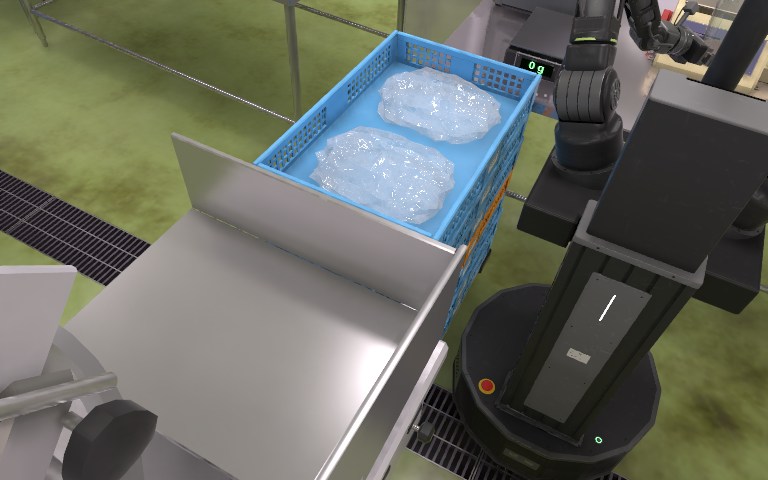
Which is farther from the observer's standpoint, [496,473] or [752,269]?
[496,473]

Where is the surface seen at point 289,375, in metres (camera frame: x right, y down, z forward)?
(-0.130, 0.187, 0.768)

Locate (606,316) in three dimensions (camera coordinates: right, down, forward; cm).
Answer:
(44.8, 15.4, 112.4)

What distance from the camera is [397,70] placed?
1.664 m

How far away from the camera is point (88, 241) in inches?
87.69

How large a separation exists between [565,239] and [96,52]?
9.735 ft

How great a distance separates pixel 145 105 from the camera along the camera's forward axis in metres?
2.811

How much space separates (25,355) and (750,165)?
897 millimetres

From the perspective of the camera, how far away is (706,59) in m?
1.374

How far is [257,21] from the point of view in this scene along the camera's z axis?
3.411 m

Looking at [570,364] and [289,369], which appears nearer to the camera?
[289,369]

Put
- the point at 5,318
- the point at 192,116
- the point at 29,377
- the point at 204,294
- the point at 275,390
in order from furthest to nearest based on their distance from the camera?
the point at 192,116, the point at 204,294, the point at 275,390, the point at 29,377, the point at 5,318

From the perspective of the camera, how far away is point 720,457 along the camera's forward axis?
1.748 meters

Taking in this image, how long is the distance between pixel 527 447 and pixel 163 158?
6.505 ft

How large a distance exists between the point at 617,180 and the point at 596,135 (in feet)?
0.767

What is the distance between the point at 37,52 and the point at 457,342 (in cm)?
281.4

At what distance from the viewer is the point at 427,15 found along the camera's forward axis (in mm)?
2512

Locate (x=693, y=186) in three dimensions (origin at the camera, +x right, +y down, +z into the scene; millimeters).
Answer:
(482, -83, 869)

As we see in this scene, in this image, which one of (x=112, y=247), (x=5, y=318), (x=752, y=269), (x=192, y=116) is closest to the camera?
(x=5, y=318)

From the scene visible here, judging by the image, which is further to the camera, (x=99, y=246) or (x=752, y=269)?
(x=99, y=246)

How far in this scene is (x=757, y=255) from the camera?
108.5 cm

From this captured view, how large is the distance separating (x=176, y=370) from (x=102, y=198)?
188.1 centimetres

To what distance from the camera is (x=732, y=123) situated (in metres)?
0.778
